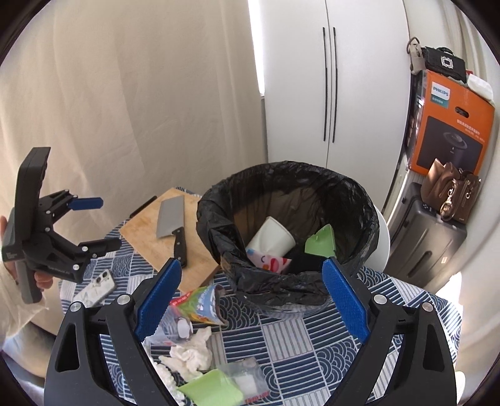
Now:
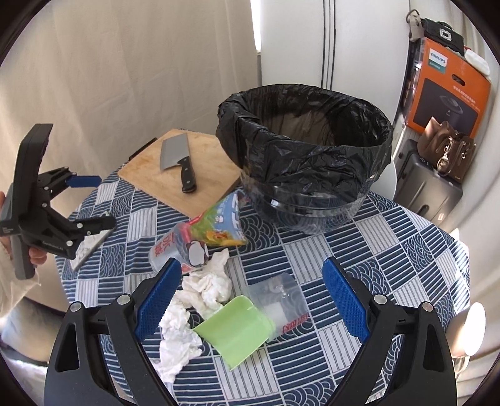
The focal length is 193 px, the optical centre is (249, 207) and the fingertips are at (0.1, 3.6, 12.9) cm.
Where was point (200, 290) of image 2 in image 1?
[185, 359]
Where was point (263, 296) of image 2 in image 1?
[237, 369]
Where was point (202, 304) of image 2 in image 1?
[185, 370]
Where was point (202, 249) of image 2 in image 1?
[187, 325]
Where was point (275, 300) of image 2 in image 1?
[248, 373]
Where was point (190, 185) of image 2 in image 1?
[180, 262]
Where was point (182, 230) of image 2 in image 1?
[172, 307]
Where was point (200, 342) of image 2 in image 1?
[183, 397]
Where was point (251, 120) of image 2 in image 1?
[223, 230]
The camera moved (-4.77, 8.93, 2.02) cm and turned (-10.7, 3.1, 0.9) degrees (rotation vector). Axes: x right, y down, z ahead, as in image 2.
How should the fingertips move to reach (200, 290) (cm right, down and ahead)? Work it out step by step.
Match in image 1: (185, 359)
Lens distortion: too large to triangulate
Depth by eye: about 23.9 cm
Right of the camera: about -6.6 cm
Down from the camera: about 11.3 cm
From the fingertips = (right, down, depth) - fingertips = (-6.6, 11.3, 23.9) - (0.1, 3.6, 12.9) = (-6.7, 7.7, 11.0) cm
Between the fingers? no
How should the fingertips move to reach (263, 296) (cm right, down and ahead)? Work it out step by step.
Match in image 1: (237, 369)
Lens distortion: too large to triangulate
Depth by eye: about 19.4 cm
Right of the camera: about 1.5 cm
Down from the camera: about 9.8 cm
From the fingertips = (right, down, depth) - fingertips = (1.5, 9.8, 19.4) - (0.1, 3.6, 12.9) = (1.4, 6.2, 6.5) cm
Between the fingers? no
